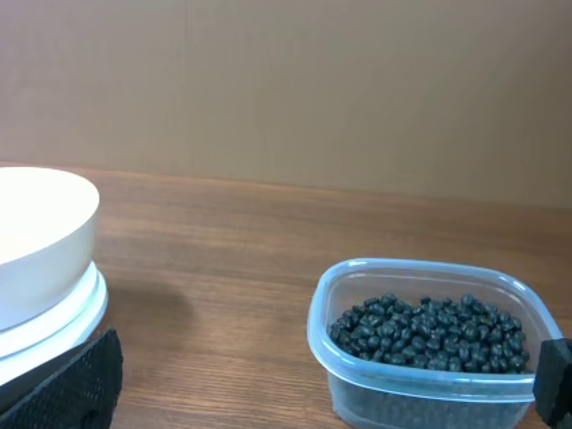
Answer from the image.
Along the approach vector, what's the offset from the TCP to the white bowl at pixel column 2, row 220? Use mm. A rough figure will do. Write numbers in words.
Two hundred sixty millimetres.
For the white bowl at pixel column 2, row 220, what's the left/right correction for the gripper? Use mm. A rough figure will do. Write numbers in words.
Left two hundred ninety millimetres.
